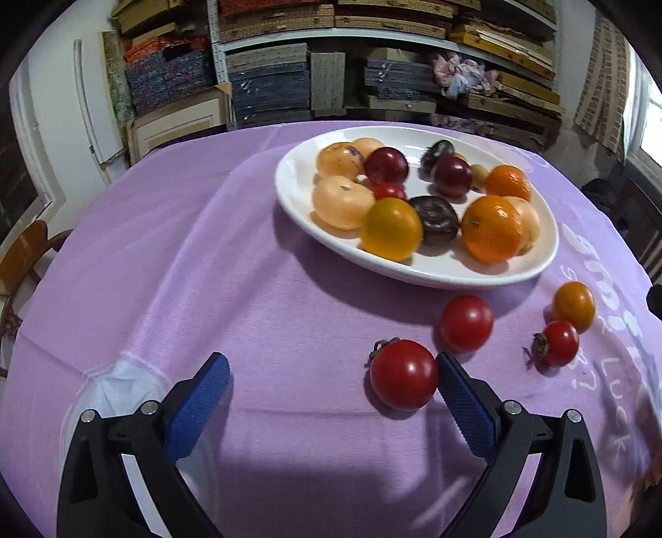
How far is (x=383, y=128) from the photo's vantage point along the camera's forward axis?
27.3cm

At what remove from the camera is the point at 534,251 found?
0.150 meters

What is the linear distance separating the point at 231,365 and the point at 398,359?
0.088 meters

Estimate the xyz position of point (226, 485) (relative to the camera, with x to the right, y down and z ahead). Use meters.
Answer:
(-0.051, 0.098, 0.086)

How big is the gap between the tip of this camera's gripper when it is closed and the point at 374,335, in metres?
0.026

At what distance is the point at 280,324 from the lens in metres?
0.145

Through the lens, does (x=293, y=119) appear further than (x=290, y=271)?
Yes

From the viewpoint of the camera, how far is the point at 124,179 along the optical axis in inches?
13.65

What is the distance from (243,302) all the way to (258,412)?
7.1 centimetres

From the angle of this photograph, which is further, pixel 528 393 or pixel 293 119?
pixel 293 119

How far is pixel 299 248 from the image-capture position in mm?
183

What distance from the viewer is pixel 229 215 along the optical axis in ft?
0.688

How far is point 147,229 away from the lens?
21.8cm

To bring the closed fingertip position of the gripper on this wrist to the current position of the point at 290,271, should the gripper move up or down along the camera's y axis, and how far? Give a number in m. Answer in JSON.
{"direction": "up", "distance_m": 0.042}

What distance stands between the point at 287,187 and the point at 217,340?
0.123 metres

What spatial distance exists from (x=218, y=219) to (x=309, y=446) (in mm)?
191

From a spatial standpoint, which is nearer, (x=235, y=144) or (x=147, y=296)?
(x=147, y=296)

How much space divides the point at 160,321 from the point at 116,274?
0.105 meters

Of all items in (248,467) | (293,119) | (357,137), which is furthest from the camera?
(293,119)

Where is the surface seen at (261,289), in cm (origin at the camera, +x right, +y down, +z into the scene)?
(-4.6, 0.5, 16.1)

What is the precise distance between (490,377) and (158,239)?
0.291 meters

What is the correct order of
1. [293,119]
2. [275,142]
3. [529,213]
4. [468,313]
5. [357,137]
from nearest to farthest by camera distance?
[468,313], [529,213], [357,137], [275,142], [293,119]

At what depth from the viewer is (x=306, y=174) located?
219 mm

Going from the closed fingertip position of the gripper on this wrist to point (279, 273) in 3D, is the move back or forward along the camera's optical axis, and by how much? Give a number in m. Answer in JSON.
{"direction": "forward", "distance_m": 0.039}

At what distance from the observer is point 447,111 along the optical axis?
3.323 ft

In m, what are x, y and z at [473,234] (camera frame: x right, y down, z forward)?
(0.090, -0.031, 0.144)

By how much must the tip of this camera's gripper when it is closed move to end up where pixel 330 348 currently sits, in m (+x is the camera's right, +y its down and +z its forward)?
(-0.001, 0.001, 0.004)
